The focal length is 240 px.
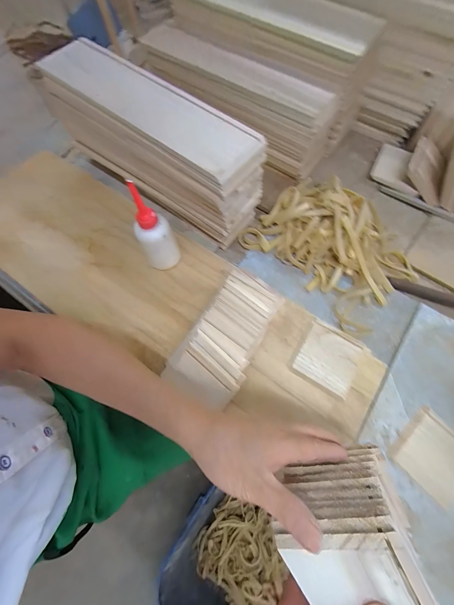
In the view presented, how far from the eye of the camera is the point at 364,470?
21.8cm

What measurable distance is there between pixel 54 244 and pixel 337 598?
0.608 m

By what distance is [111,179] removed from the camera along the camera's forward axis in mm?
523

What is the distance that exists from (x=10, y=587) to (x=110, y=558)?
34.30 inches

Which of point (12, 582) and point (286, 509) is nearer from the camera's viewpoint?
point (286, 509)

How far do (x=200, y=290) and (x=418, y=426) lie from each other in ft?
1.268

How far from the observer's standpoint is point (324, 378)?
0.370 metres

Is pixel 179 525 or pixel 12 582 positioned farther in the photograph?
pixel 179 525

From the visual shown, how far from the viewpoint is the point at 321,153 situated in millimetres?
499

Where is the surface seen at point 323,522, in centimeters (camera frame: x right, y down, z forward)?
(7.7, 17.7, 19.1)

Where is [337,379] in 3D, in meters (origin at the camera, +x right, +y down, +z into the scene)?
(0.172, 0.120, 0.369)

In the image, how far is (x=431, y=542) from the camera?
30.9 centimetres

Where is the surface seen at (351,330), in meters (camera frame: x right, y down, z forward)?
(0.208, 0.047, 0.400)

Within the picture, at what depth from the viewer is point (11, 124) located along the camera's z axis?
54.6 centimetres

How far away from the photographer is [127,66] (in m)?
0.369

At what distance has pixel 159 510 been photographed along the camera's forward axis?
2.836 ft

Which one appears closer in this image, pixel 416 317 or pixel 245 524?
pixel 416 317

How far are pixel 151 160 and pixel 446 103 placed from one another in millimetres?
541

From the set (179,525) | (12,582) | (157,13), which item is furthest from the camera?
(179,525)

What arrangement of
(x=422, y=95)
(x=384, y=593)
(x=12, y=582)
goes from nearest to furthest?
(x=384, y=593) → (x=12, y=582) → (x=422, y=95)

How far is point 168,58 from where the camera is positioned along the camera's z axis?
44.8cm

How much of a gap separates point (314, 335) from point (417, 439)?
0.196 m

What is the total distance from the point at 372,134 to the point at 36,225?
731mm
